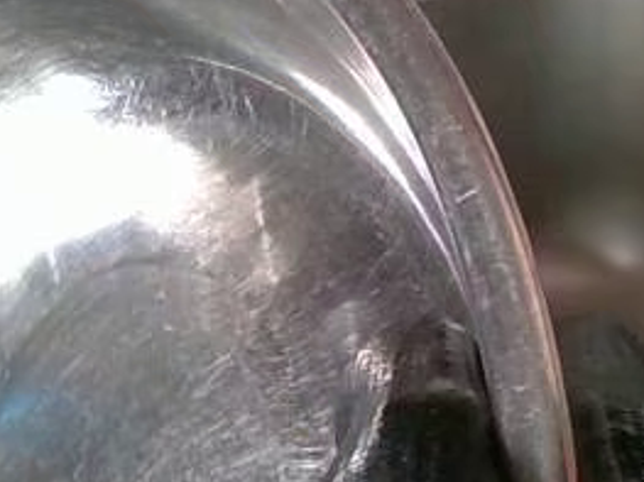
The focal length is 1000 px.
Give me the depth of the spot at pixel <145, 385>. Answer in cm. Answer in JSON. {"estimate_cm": 14.1}
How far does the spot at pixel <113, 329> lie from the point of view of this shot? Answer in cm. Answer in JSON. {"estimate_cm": 14.7}
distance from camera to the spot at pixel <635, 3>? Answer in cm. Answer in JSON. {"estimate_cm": 30.3}
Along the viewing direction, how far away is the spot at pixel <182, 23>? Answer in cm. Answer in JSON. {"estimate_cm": 13.3}
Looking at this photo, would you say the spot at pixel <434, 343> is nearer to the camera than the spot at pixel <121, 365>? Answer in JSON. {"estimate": true}
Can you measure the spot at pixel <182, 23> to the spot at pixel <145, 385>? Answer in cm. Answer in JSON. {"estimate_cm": 5.0}
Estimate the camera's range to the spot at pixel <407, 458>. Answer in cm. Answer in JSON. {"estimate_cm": 6.8}
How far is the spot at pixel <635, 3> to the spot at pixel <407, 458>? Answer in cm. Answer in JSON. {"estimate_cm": 26.8}
